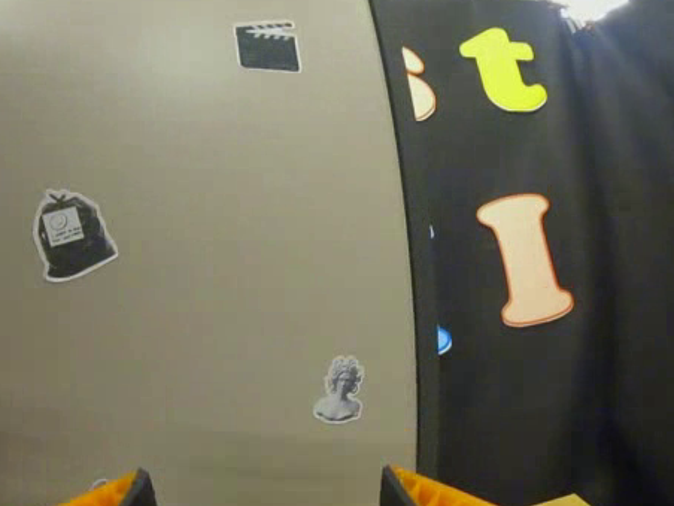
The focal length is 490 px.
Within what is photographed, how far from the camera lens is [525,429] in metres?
0.840

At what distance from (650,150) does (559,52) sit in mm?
426

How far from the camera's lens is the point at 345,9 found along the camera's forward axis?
0.304m

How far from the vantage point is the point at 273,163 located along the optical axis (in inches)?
10.25

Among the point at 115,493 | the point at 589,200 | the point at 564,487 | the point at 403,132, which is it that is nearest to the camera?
the point at 115,493

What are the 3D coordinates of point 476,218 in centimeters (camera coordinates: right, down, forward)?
(28.7, -7.9, 94.7)

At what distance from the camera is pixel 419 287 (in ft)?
1.030

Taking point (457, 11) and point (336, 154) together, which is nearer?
point (336, 154)

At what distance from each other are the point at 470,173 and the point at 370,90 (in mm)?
721

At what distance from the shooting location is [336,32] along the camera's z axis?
296mm

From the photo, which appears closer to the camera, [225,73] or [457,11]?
[225,73]

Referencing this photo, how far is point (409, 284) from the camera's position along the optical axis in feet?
1.017

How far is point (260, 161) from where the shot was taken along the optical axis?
0.255 m

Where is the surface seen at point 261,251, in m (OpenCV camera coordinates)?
(-0.040, -0.001, 0.253)

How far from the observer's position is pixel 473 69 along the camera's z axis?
105.4cm

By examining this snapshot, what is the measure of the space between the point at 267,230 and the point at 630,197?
93.8 cm

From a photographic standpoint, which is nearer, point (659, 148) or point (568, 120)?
point (659, 148)

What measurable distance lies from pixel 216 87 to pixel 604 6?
1.262m

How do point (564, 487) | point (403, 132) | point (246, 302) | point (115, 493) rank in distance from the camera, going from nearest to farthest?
point (115, 493) → point (246, 302) → point (403, 132) → point (564, 487)

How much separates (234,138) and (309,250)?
0.082m

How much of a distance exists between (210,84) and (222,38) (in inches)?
1.49

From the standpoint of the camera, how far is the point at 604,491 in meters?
0.805

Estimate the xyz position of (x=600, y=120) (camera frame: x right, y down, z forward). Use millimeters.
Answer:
(637, -353, 976)
